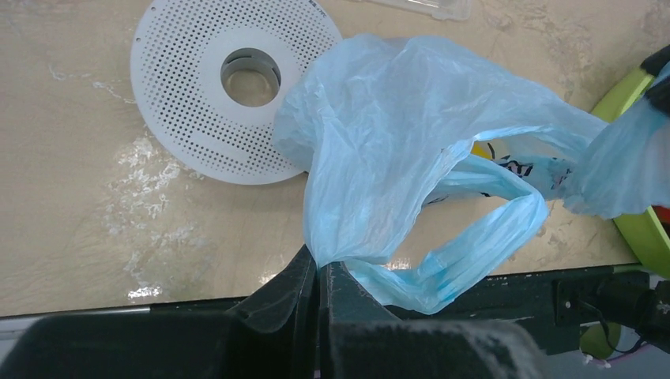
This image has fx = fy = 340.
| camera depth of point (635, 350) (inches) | 21.8 |
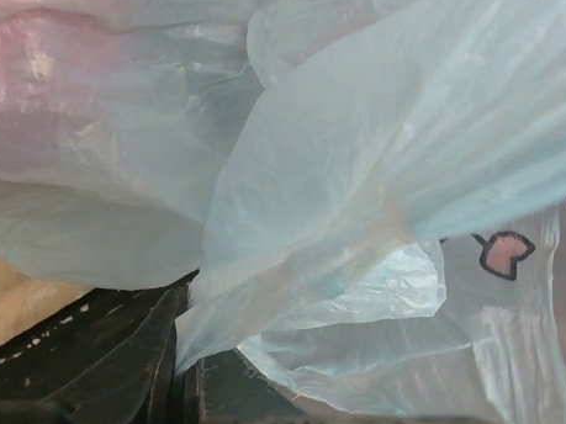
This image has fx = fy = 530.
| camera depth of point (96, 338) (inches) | 8.8 |
